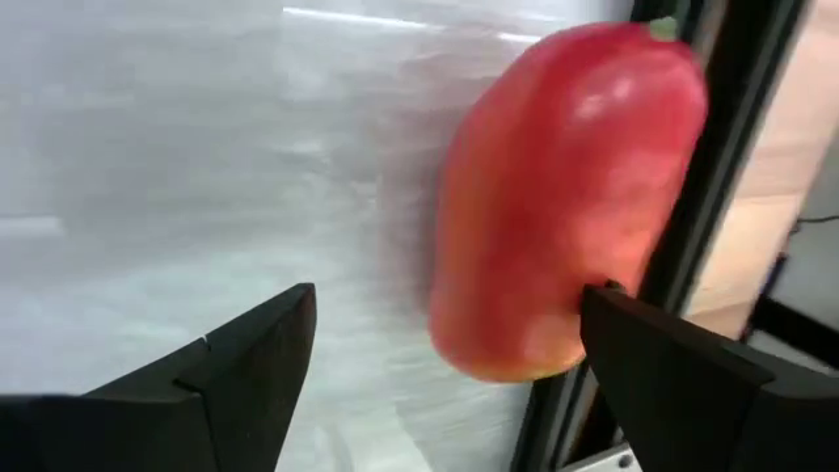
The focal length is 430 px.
Sanity check: how long is the red fruit at pixel (x=572, y=150) really?
0.106m
Is the width of the red fruit at pixel (x=572, y=150) above 0.1m? Yes or no?
no
Tell me the distance from the viewpoint to the red fruit at pixel (x=572, y=150).
0.102m
